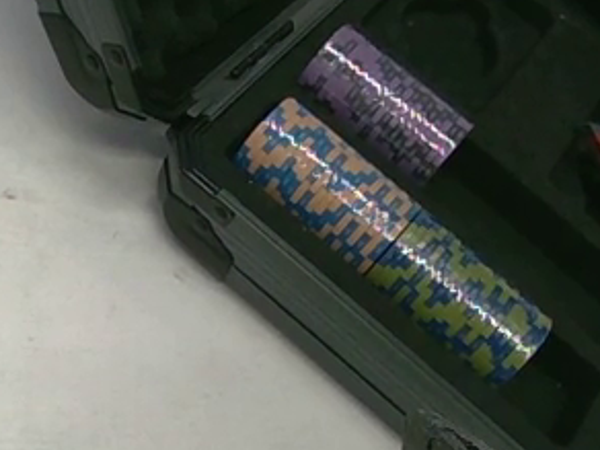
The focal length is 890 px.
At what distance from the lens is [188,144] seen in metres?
0.340

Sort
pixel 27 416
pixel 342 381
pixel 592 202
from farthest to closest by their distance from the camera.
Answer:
pixel 592 202, pixel 342 381, pixel 27 416

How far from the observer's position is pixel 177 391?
13.63 inches

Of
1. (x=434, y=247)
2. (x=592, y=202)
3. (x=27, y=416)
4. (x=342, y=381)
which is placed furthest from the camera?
(x=592, y=202)

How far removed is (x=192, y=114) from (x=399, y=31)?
0.398 feet

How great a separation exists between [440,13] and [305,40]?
0.281ft

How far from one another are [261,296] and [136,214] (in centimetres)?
6.5

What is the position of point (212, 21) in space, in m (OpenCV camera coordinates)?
(-0.037, -0.082, 0.371)

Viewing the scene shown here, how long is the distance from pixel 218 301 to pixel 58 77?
124 millimetres

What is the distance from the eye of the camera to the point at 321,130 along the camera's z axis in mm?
348

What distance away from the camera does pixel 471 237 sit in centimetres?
38.5

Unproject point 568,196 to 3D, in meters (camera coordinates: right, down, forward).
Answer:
(0.118, -0.012, 0.415)

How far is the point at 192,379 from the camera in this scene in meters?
0.351

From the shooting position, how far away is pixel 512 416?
0.336 metres

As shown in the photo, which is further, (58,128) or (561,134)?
(561,134)

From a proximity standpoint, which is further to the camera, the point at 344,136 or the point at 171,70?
the point at 344,136

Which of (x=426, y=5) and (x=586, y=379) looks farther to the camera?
(x=426, y=5)

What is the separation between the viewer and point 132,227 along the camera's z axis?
1.227 ft

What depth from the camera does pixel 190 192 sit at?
341 mm

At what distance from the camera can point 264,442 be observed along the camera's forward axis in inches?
13.79

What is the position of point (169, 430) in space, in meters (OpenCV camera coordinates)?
(-0.051, 0.080, 0.337)

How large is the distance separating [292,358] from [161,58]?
13.2 cm

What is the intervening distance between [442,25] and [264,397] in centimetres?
19.9
